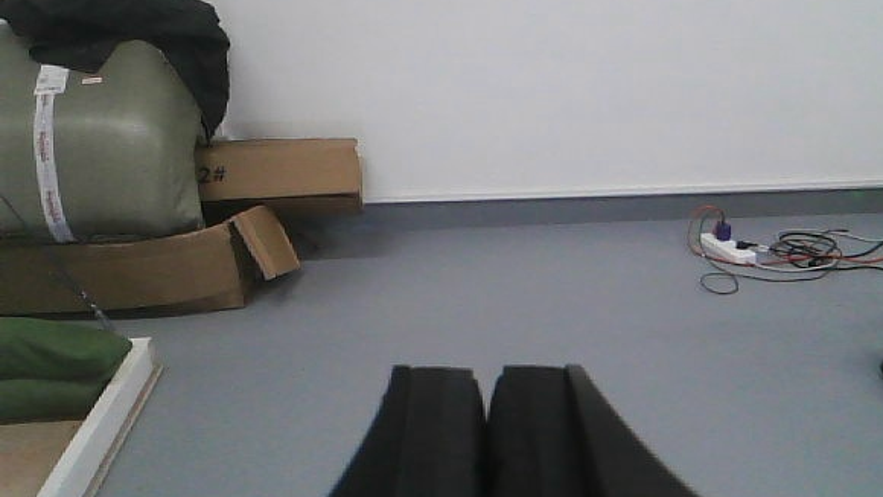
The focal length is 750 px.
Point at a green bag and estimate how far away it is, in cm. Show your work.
Pixel: (58, 366)
Opposite edges: (65, 323), (65, 418)
Size in pixels = 418 − 323 = 95 px
True size ≈ 19.6 cm
Depth = focal length × true size / size in pixels = 750 × 19.6 / 95 = 154.7 cm
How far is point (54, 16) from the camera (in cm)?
199.8
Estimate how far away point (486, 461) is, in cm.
10.0
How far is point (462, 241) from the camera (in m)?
2.52
